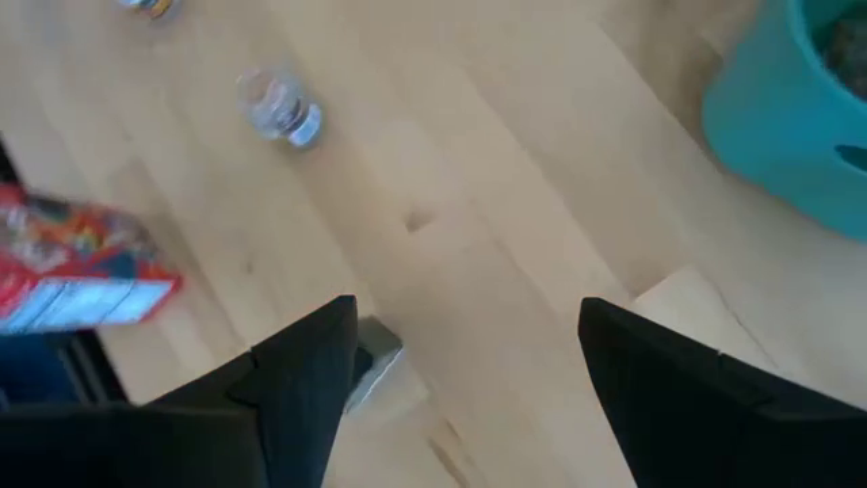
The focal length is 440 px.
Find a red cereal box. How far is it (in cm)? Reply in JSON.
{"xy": [88, 277], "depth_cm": 24.1}
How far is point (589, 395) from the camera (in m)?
0.276
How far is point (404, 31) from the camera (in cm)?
31.8
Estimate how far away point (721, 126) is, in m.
0.254
